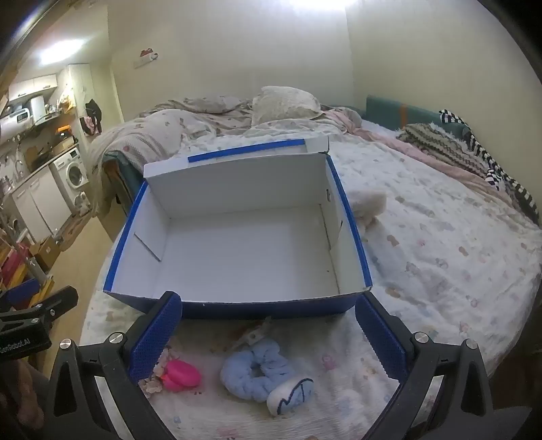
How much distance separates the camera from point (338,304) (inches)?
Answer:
9.0 in
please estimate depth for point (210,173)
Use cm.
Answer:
34.6 cm
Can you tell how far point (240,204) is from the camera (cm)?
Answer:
41.1 cm
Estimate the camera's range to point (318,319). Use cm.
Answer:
28.2 cm
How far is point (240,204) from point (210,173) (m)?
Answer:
0.093 m
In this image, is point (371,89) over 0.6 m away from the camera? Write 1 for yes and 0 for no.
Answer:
1
